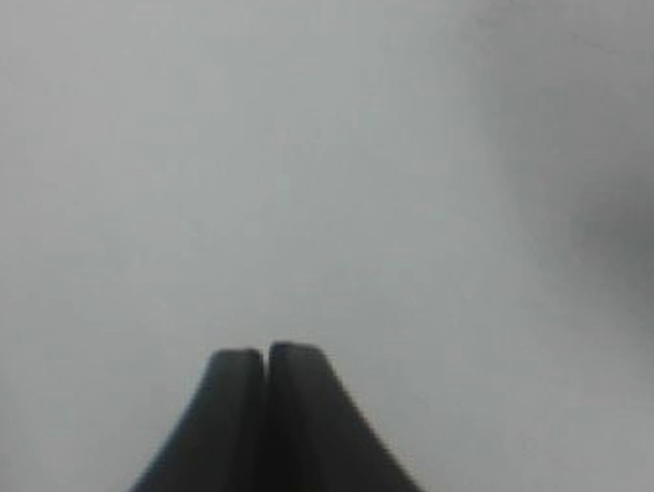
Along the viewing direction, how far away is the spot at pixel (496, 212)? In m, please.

0.200m

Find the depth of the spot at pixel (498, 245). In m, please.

0.200m

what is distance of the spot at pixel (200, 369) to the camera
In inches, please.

9.3in

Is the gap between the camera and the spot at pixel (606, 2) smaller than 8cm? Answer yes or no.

no

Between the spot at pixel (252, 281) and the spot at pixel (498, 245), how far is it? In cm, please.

5.9cm

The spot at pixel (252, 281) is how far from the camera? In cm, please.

22.7cm

